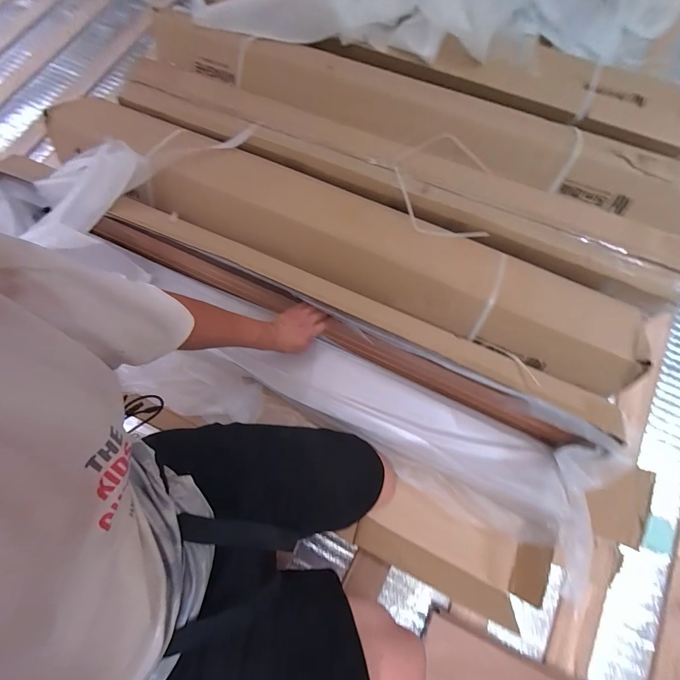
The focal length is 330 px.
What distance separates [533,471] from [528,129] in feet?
2.705

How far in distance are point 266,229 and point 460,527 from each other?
2.594ft

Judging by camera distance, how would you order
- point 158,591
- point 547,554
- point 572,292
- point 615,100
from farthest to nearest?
point 615,100
point 572,292
point 547,554
point 158,591

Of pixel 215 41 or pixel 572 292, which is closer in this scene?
pixel 572 292

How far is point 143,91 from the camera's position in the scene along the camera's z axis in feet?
2.954

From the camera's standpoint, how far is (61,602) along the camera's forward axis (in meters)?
0.258

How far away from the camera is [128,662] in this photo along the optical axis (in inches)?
12.33

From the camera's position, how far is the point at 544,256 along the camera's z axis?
75.2 centimetres

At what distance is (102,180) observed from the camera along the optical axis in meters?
0.720

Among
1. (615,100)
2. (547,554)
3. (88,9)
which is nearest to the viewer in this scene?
(547,554)

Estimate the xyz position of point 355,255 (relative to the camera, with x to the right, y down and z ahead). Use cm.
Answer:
(3.3, -18.4, 72.7)

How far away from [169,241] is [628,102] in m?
1.197

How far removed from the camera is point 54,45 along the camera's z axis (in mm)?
1210

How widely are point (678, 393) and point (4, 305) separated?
121.5cm

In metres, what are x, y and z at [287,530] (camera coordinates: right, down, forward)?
(-0.085, 0.304, 0.511)

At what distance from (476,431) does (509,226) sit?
1.530 feet

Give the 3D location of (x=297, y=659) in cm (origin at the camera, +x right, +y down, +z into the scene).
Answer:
(-5.6, 41.8, 41.3)

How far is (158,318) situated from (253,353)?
0.371 metres

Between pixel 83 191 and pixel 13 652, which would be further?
pixel 83 191

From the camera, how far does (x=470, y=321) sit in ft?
2.310

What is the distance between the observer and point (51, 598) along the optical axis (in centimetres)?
24.7

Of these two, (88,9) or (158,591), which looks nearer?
(158,591)

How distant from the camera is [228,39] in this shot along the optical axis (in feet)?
2.989
